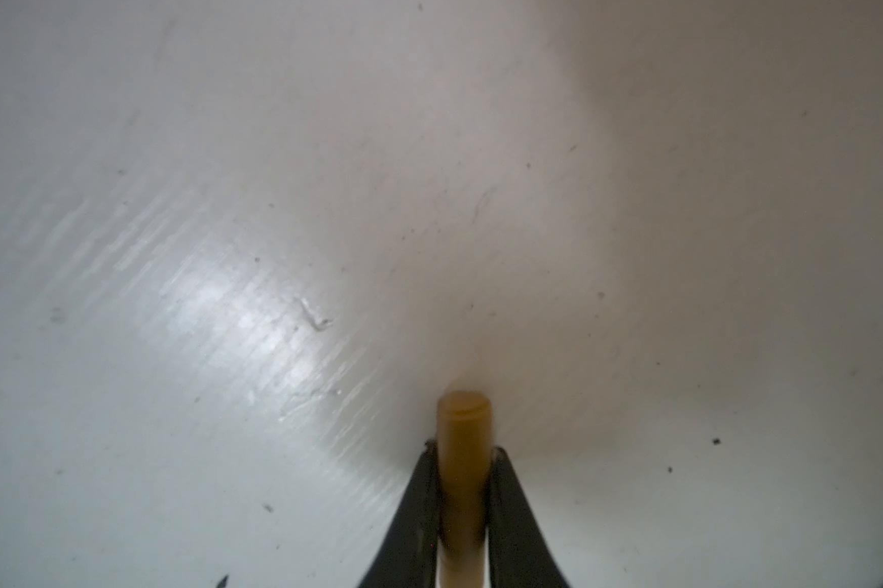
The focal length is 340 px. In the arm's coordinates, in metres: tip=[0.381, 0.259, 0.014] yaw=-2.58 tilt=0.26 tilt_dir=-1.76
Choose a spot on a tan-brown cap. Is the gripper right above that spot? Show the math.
Tan-brown cap: at (463, 427)
Going straight down, the gripper lands at: (456, 461)
Gap right in the image ≈ 0.000 m
Gap up in the image ≈ 0.019 m
Image right, in the arm's axes = (cos(yaw), sin(yaw)) = (cos(-2.58), sin(-2.58)) = (-0.846, -0.533)
Image up, in the arm's axes = (-sin(yaw), cos(yaw)) = (0.533, -0.846)
Move = gap right · image right + gap up · image up = 0.000 · (-0.846, -0.533) + 0.019 · (0.533, -0.846) = (0.010, -0.016) m
Goal = tip + move = (0.381, 0.259) + (0.010, -0.016) = (0.391, 0.243) m
Length of the move = √(0.010² + (-0.016)²) = 0.019 m
Lined up (within 0.02 m)? 0.019 < 0.02, so yes
